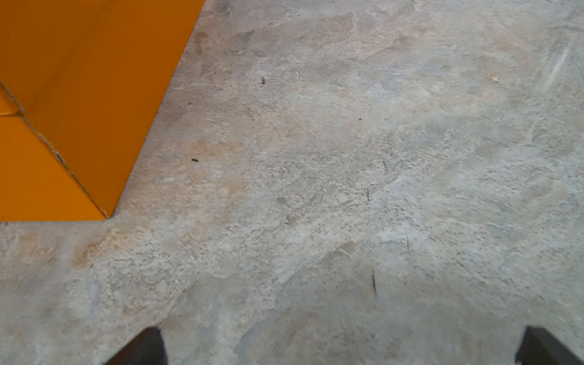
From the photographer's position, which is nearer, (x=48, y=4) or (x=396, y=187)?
(x=48, y=4)

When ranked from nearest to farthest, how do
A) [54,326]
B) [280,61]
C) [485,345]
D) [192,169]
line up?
[485,345] < [54,326] < [192,169] < [280,61]

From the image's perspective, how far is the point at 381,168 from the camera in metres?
0.22

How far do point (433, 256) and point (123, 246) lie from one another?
16.0 centimetres

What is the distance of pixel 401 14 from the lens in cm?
31.5

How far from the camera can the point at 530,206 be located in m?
0.19

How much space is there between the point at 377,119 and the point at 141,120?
0.15m

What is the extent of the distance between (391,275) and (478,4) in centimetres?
27.7

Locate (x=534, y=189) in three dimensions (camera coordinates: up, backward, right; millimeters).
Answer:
(-4, -199, 145)

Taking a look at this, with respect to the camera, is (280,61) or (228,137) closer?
(228,137)

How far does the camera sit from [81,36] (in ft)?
0.61

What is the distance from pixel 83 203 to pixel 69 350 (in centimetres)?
6.2

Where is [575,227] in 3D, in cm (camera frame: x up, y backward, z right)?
(-2.4, -18.3, 15.7)

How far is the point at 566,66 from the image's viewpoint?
257 mm

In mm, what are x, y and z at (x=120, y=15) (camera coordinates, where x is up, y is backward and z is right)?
(89, -218, -94)

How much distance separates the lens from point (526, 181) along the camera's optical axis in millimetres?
203

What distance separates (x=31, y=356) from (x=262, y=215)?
0.361ft

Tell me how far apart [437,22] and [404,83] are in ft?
0.30

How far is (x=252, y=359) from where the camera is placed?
0.564 ft

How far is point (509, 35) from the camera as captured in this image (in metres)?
0.28

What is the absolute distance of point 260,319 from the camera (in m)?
0.18

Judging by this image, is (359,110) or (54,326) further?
(359,110)

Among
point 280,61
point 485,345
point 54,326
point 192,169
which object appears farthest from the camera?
point 280,61
